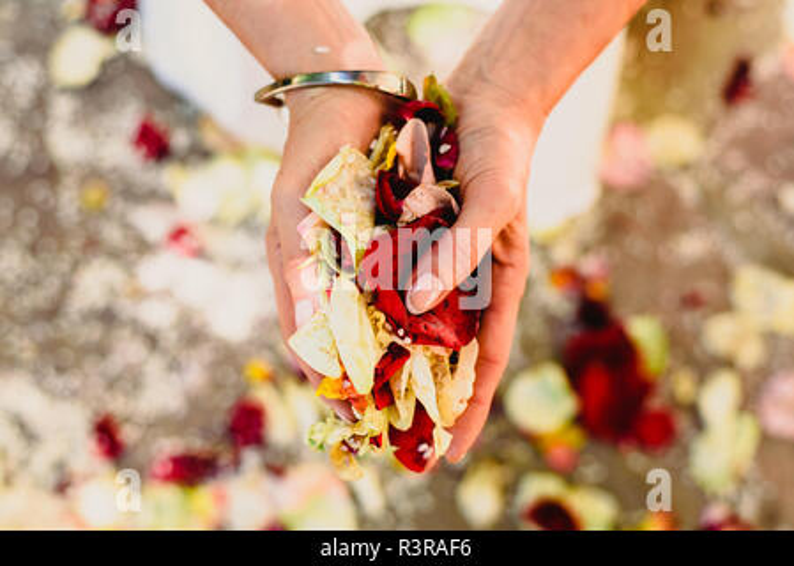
| estimated width of the red rose petal at pixel (x=395, y=280) | 4.3 centimeters. |
| est. length of the silver bangle bracelet at pixel (x=338, y=80) | 6.7 centimeters. |
| depth to the rose petal pile at pixel (x=374, y=287) | 38.8 centimeters. |
| length (the rose petal pile at pixel (x=374, y=287)) | 15.5 centimeters. |
| lens-to-silver bangle bracelet at pixel (x=338, y=80) distance | 43.8 centimeters. |
